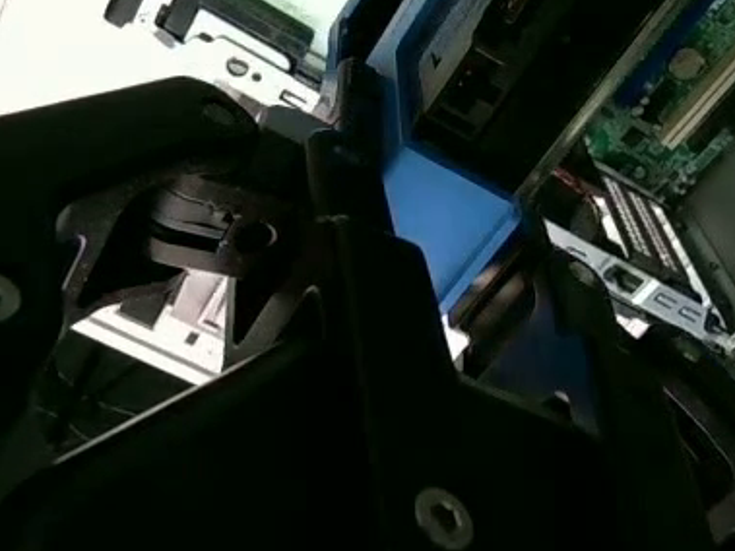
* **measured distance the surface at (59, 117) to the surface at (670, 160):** 469 mm
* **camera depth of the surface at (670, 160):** 494 mm
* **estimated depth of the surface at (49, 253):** 75 mm
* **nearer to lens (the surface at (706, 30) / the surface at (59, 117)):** The surface at (59, 117)
